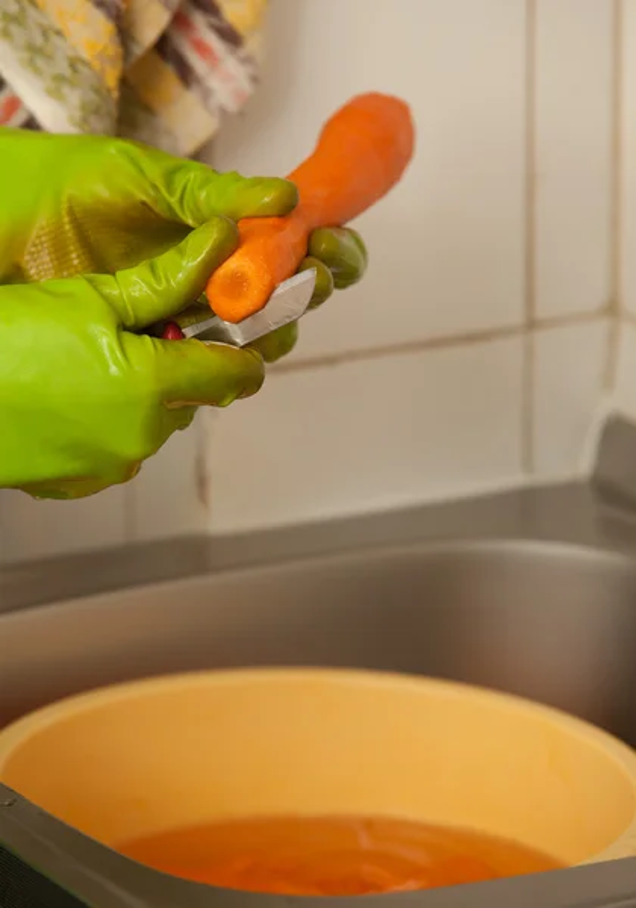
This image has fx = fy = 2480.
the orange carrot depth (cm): 104.4
